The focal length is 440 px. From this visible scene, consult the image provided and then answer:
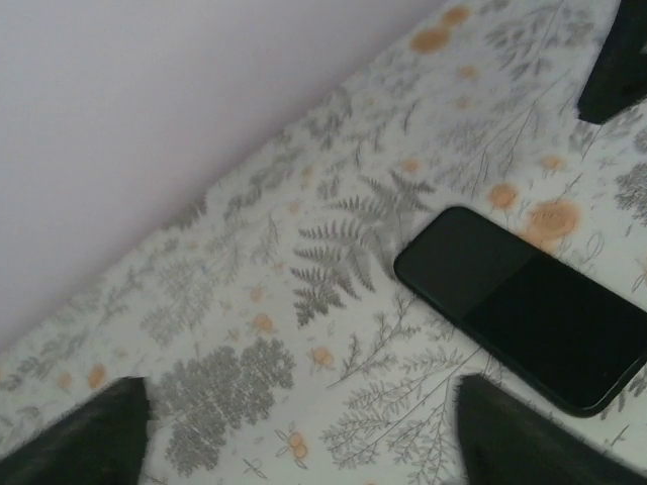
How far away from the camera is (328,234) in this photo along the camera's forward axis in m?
0.37

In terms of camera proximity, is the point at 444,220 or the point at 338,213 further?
the point at 338,213

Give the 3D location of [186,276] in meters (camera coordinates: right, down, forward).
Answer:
(-0.128, 0.032, 0.401)

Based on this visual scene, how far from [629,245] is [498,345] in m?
0.11

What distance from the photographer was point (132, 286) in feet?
1.36

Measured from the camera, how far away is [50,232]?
15.33 inches

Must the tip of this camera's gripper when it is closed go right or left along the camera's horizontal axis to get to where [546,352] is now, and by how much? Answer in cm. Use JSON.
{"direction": "right", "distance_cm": 13.7}

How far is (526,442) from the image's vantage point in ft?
0.21

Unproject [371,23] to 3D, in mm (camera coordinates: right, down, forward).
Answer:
(49, -226, 453)

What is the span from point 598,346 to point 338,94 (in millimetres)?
326

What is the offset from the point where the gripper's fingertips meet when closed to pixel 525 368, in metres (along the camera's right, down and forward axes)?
(0.124, 0.040, 0.172)

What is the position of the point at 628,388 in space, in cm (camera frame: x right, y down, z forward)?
(17.0, 8.2, 25.6)

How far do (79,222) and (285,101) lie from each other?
0.24 metres

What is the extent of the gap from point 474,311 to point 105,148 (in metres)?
0.33

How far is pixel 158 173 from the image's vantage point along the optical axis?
41.8cm

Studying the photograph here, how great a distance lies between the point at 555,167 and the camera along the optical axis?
1.117 feet

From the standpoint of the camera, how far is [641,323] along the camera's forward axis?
0.26 metres

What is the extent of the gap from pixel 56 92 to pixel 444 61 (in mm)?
349

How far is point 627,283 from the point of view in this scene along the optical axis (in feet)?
0.93

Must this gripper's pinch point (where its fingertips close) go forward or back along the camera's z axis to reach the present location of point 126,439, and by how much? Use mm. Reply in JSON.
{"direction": "back", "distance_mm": 17}

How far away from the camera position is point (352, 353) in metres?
0.32

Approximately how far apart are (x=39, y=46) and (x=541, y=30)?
0.42 metres

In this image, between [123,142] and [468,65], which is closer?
[123,142]

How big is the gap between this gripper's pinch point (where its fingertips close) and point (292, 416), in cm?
22.8

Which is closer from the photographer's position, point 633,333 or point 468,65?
point 633,333

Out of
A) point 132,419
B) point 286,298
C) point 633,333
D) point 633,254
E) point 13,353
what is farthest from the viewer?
point 13,353

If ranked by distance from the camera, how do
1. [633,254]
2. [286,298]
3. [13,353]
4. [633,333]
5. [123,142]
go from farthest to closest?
[13,353] > [123,142] > [286,298] > [633,254] > [633,333]
